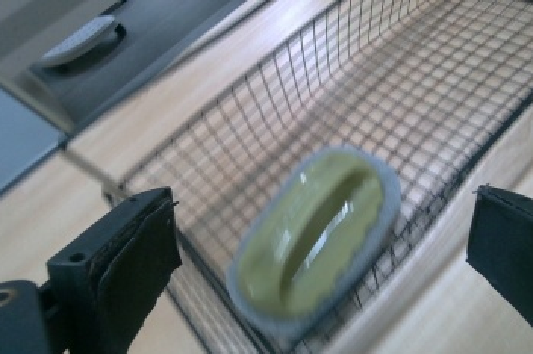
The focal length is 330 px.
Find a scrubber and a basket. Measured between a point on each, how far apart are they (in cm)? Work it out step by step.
Scrubber: at (311, 245), depth ≈ 19.2 cm
Basket: at (403, 79), depth ≈ 28.1 cm
Difference in the image plane ≈ 15.2 cm
Depth difference = 28.1 − 19.2 = 8.9 cm
Straight-line distance = √(difference in the image plane² + depth difference²) = √(15.2² + 8.9²) = 17.6 cm
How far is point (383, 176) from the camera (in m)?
0.219
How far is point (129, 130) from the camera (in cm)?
34.3
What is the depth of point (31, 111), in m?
1.110
